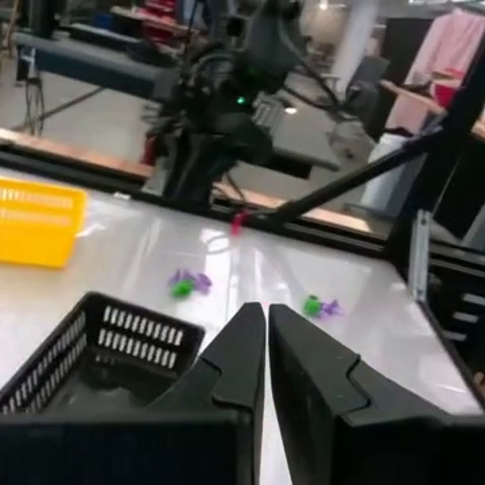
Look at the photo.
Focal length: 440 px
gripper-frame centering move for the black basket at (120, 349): left by 0.109 metres, then down by 0.171 metres
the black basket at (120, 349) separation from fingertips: 0.320 metres
